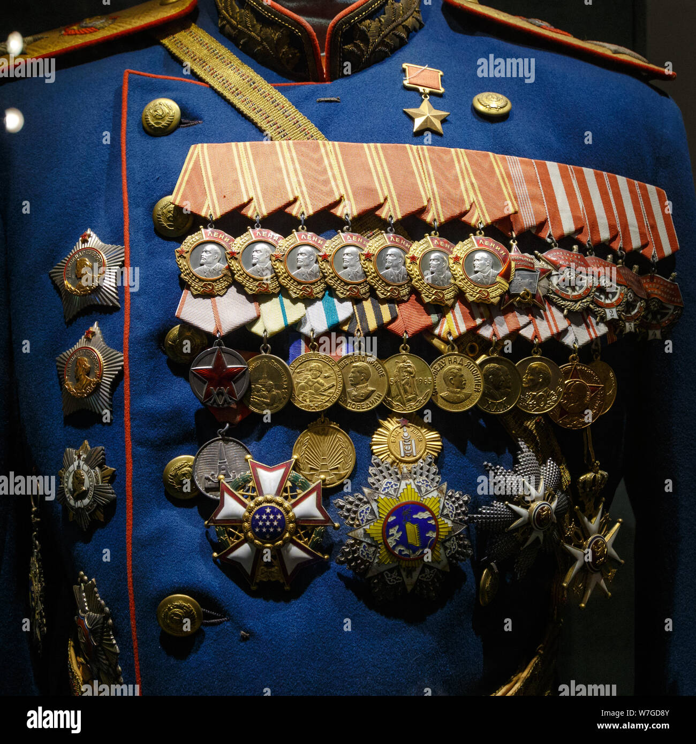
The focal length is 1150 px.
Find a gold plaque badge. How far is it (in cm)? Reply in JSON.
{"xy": [407, 381], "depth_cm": 64.1}
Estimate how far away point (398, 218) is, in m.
0.649
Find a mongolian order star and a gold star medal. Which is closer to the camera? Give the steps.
Mongolian order star: pixel (404, 529), depth ~ 62.8 cm
Gold star medal: pixel (425, 89), depth ~ 69.7 cm
Depths: 62.8 < 69.7
Answer: mongolian order star
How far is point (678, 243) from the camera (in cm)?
72.7
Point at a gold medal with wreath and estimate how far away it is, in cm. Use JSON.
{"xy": [432, 270], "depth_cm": 64.6}
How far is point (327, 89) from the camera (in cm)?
68.9
